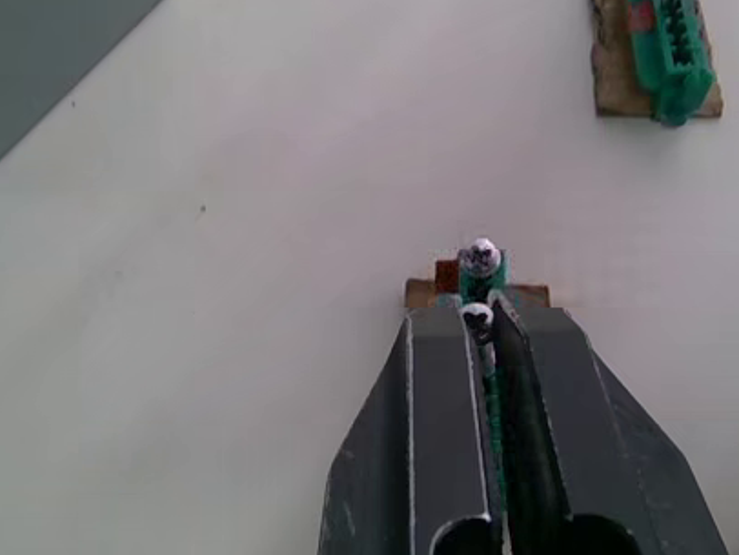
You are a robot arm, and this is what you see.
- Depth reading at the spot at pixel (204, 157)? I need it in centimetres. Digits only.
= 15.6
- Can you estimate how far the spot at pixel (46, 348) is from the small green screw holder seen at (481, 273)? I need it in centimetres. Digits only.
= 8.5
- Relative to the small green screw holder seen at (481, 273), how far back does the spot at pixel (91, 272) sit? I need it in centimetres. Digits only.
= 3.5
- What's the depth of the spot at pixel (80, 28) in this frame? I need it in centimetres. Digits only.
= 16.0
